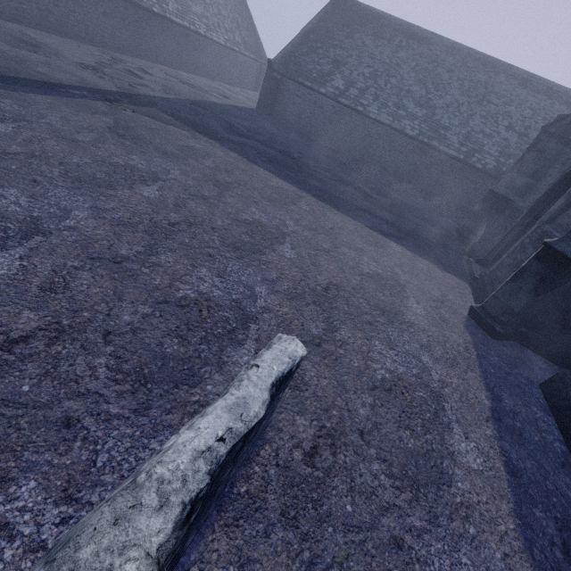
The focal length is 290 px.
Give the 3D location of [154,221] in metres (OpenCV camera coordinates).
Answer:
(-2.52, -1.23, 5.50)

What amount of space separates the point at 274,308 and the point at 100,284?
2.55 m

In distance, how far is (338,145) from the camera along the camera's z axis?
69.2 ft

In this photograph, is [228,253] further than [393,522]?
Yes

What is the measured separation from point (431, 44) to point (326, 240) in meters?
23.2

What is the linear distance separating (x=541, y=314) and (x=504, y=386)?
2.68 metres

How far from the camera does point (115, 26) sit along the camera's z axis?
18.3 meters

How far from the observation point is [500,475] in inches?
154

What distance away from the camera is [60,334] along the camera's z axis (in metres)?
3.16

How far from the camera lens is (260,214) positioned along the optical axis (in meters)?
7.56

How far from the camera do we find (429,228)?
1327 centimetres

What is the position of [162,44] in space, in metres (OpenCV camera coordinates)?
(-9.22, -18.13, 21.45)

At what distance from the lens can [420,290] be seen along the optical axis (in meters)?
7.61

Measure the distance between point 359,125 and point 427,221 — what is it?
999 centimetres

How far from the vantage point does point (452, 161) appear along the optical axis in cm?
1853

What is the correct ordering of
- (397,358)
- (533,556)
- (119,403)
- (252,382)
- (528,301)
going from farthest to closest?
(528,301)
(397,358)
(533,556)
(119,403)
(252,382)

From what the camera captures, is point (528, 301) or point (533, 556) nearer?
point (533, 556)

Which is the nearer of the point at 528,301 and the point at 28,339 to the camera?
the point at 28,339

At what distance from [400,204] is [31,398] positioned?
51.8ft

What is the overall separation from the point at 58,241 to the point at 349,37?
25.9m

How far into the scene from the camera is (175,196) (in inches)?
259

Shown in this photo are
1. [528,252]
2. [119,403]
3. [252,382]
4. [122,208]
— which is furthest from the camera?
[528,252]

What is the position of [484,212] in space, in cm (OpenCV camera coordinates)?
(874, -320, 1257)
